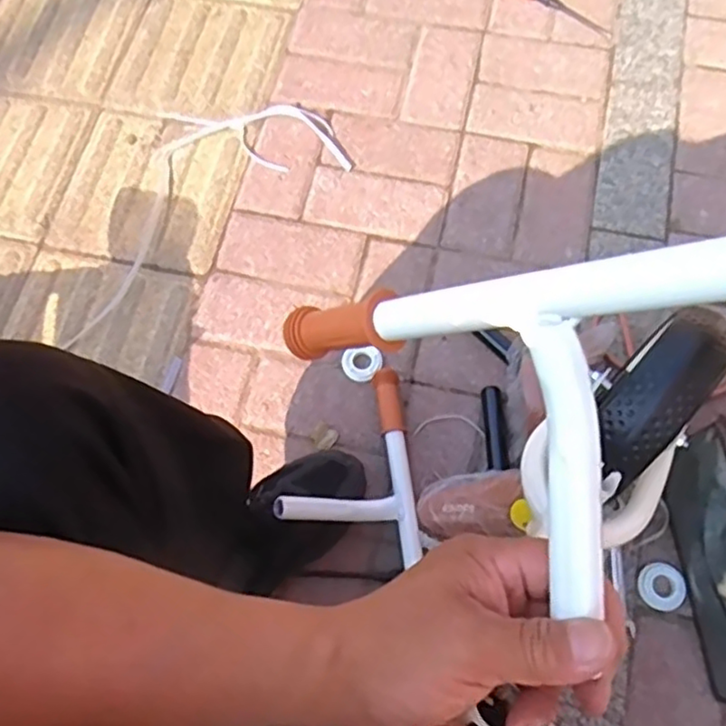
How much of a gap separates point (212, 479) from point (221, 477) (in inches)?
0.65

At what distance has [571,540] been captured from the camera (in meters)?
0.285

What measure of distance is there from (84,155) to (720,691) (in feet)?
3.399

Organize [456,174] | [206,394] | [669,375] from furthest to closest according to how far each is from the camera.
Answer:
1. [456,174]
2. [206,394]
3. [669,375]

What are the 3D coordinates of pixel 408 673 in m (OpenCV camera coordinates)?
(0.018, 0.124, 0.264)

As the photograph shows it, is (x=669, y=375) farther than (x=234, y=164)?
No

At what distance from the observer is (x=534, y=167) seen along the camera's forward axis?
0.933 m

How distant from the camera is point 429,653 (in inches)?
10.42

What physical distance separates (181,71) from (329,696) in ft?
3.123

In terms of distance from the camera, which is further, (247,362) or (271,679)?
(247,362)

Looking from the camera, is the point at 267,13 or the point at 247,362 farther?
the point at 267,13

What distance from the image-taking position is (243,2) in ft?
3.392

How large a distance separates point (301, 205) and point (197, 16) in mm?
373

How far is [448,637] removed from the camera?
266 mm

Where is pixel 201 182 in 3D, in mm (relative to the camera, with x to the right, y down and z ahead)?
(-227, -254, 928)

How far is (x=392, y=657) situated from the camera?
268mm

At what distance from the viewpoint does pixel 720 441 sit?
651 millimetres

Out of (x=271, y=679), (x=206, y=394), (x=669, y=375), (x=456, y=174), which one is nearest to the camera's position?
(x=271, y=679)

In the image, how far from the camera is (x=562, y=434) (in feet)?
0.943

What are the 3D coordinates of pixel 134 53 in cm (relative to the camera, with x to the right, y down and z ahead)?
(-34.6, -46.8, 99.9)

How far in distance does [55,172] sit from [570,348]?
88.2cm

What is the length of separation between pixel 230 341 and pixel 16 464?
1.777 feet

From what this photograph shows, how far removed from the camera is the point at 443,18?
3.345 ft
